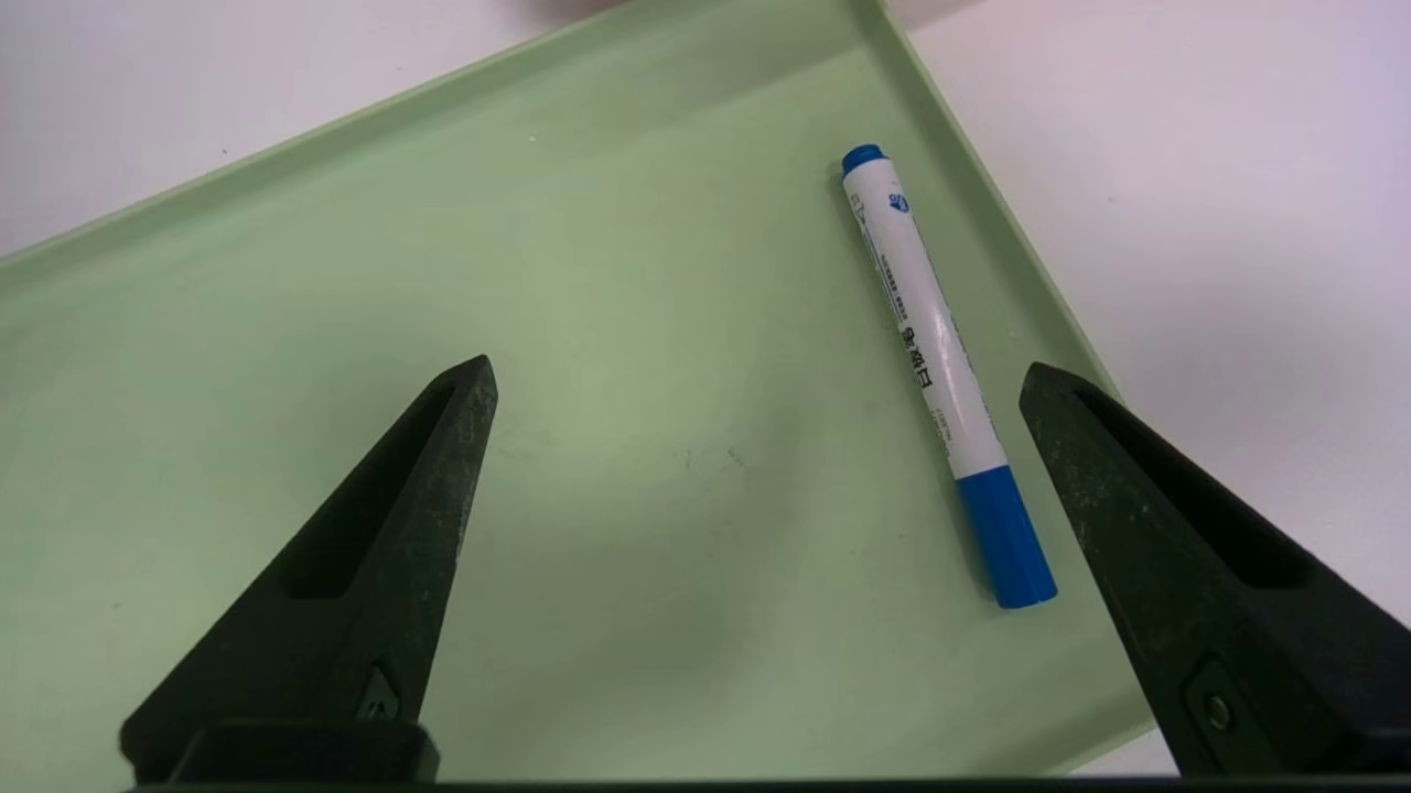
If the hand sits mid-frame, which side of it, left or right, has less room to spare because of the blue cap located at (1008,538)?
(A) right
(B) left
(A)
To tow the pale green tray located at (332,275) toward the nearer side edge of the picture, do you pull it left?
(A) yes
(B) no
(A)
If the blue cap located at (1008,538) gets towed away from the middle of the image, which side goes first, left or right?
(A) right
(B) left
(A)
